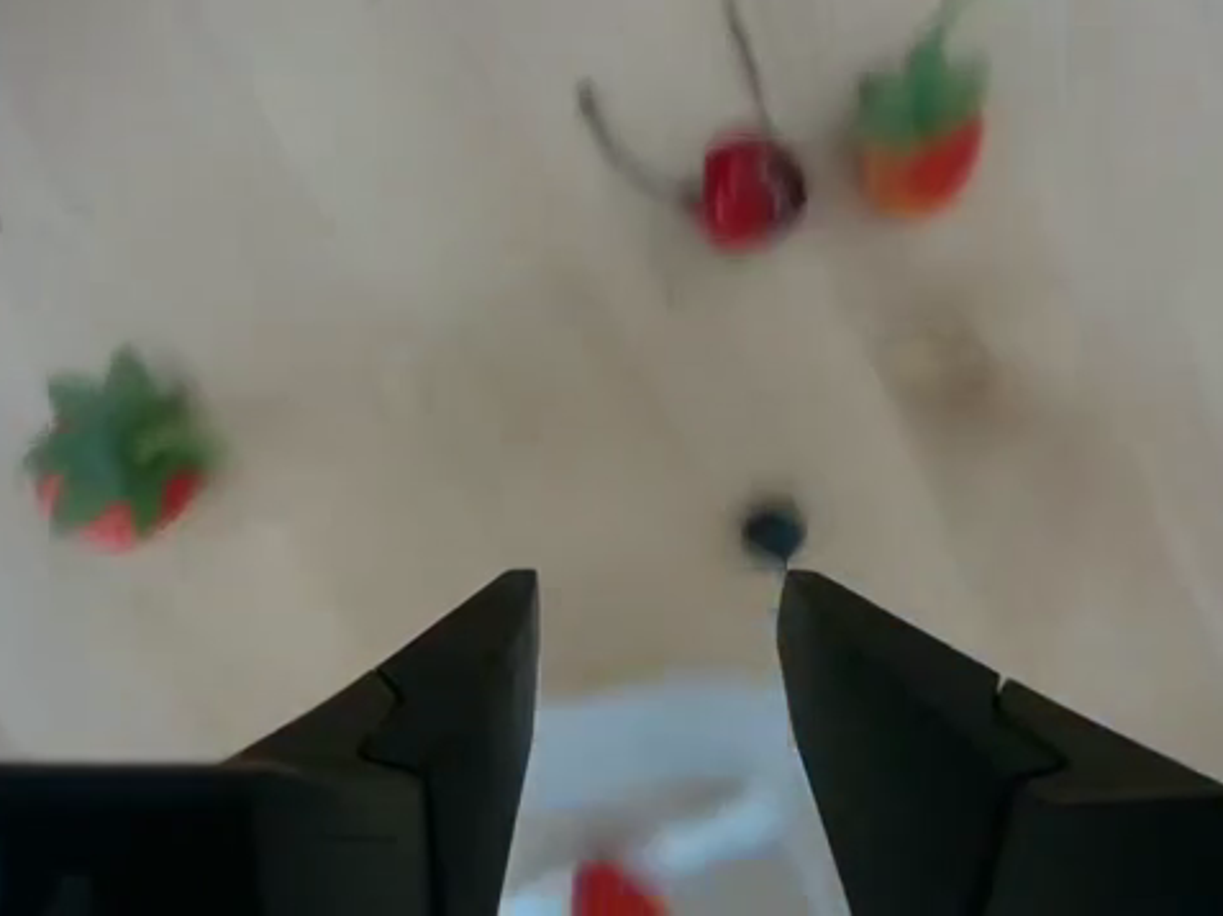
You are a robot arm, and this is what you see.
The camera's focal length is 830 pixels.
Q1. Along the viewing direction, how far away is the strawberry @ (116, 455)? Roughly is fine. Reply in plain English.
A1. In this image, the depth of the strawberry @ (116, 455) is roughly 17 cm.

Q2. What's the 3D distance the cherry @ (749, 188) to the small dark berry @ (773, 534)? Roughly is fine. Reply in plain English.
A2. Between the cherry @ (749, 188) and the small dark berry @ (773, 534), the distance is 8 cm.

Q3. The small dark berry @ (773, 534) or the cherry @ (749, 188): which one is nearer the camera? Reply in plain English.
A3. Comparing the small dark berry @ (773, 534) with the cherry @ (749, 188), the nearer to the camera is the cherry.

